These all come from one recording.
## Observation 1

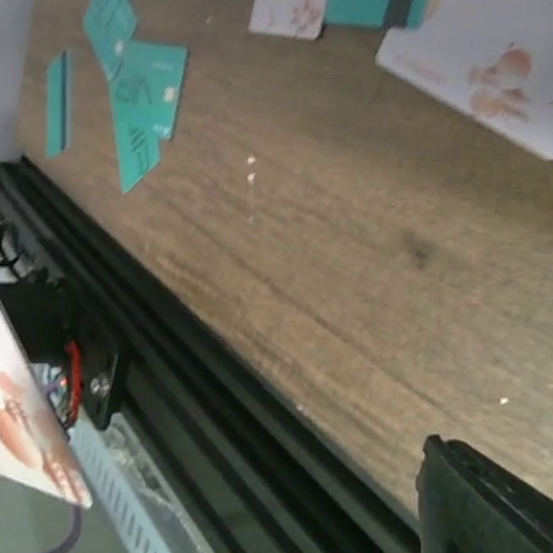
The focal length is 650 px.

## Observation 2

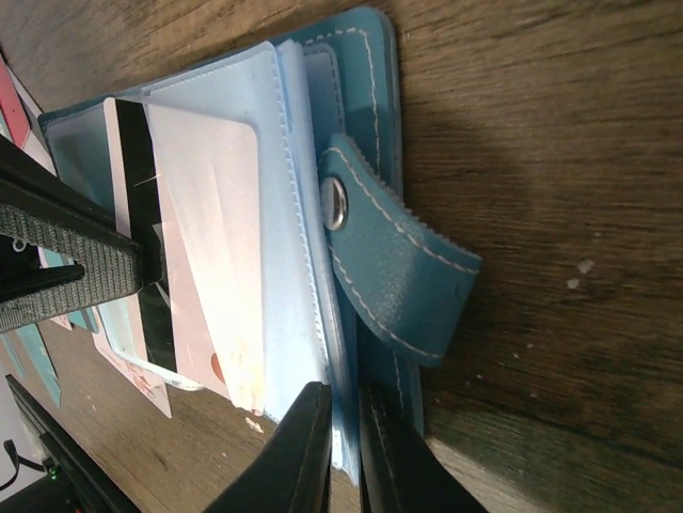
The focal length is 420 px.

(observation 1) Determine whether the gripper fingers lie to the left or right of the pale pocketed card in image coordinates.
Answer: Left
